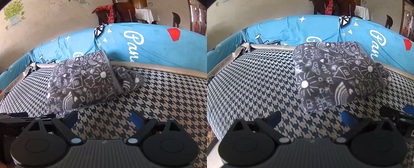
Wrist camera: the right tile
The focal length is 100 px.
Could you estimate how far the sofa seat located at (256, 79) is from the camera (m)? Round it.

0.32

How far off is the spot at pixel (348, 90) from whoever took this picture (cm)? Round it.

20

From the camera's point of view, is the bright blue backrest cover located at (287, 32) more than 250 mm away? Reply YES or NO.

YES.

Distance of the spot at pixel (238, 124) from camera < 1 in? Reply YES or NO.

NO.

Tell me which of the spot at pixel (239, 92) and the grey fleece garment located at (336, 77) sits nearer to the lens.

grey fleece garment located at (336, 77)

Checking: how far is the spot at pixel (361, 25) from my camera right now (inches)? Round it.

12

